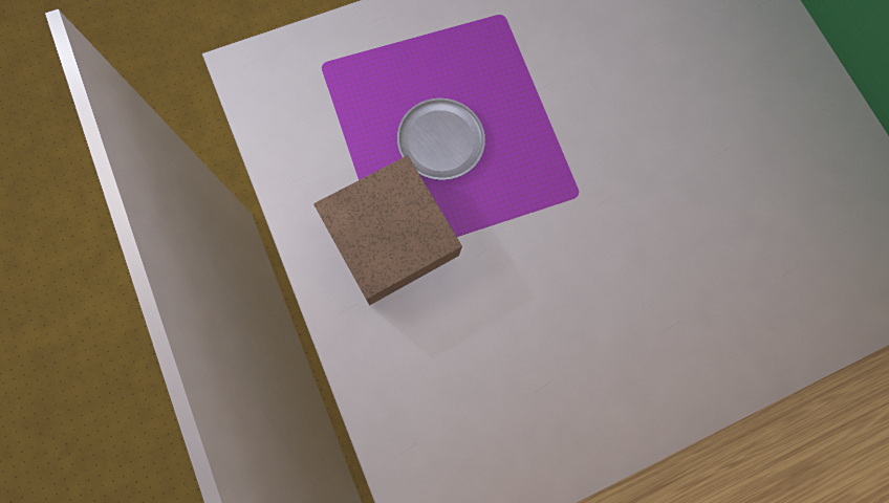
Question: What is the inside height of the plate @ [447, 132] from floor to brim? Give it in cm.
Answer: 1.0 centimetres

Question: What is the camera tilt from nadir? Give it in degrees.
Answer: 14 deg

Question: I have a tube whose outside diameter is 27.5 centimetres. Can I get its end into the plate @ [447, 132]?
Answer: no

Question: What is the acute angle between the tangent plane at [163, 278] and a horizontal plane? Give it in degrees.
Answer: 90 deg

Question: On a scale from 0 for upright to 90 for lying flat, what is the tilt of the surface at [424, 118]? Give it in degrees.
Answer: 88 deg

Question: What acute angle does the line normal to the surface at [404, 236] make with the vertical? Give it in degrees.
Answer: 0 deg

